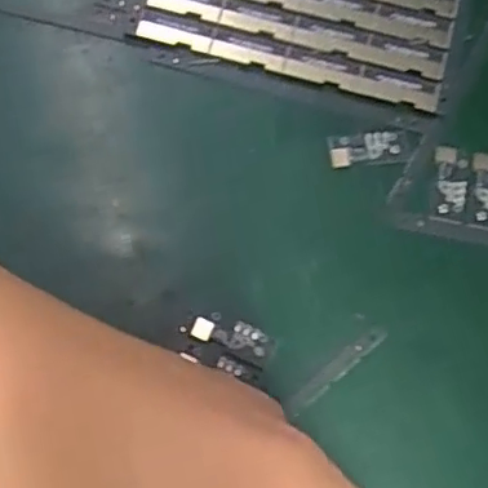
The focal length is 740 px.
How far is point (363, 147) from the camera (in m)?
0.24
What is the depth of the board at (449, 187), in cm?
23.9
